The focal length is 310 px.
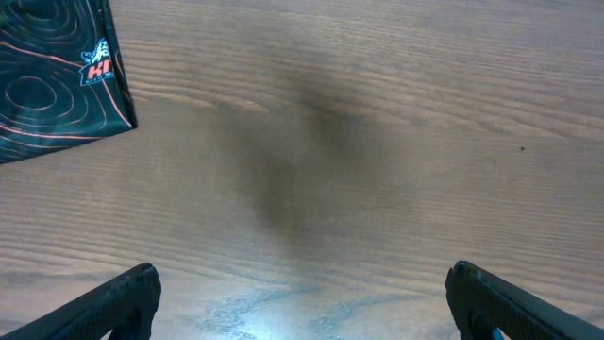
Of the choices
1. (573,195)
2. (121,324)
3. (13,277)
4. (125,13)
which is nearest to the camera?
(121,324)

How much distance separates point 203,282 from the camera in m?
0.293

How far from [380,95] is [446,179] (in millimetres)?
119

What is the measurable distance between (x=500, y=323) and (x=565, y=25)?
0.489 meters

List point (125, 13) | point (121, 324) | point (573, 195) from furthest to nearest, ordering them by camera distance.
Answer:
1. point (125, 13)
2. point (573, 195)
3. point (121, 324)

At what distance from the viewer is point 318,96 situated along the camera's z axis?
13.90 inches

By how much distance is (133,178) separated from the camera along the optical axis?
320 mm

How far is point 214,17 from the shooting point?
1.248 ft

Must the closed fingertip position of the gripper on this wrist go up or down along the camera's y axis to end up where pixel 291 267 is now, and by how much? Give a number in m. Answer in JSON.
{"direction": "down", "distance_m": 0.061}

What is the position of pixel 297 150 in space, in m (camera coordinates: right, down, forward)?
(-0.007, -0.021, 0.334)

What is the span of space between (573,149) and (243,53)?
0.397 meters

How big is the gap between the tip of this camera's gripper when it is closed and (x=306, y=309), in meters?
0.217

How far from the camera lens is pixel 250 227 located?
30.9 cm

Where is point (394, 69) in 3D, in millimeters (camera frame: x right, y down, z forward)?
(108, -121, 366)

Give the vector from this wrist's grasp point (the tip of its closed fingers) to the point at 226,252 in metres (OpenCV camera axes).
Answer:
(-0.076, 0.047, 0.206)

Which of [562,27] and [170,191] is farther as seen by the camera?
[562,27]

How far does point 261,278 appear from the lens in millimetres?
296

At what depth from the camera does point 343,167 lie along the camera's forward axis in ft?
1.082

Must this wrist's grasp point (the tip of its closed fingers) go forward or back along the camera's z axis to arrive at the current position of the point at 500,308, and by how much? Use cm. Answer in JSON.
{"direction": "back", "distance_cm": 2.5}

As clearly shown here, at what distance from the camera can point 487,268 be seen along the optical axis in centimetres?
30.4

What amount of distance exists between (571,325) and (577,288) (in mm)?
334

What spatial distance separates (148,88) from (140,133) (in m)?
0.056

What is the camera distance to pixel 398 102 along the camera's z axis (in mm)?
354

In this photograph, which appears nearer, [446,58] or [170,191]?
[170,191]

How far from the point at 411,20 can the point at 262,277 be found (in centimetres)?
35.5

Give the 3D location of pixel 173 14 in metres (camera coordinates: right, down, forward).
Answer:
(-0.164, -0.195, 0.380)

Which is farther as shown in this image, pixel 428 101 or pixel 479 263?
pixel 428 101
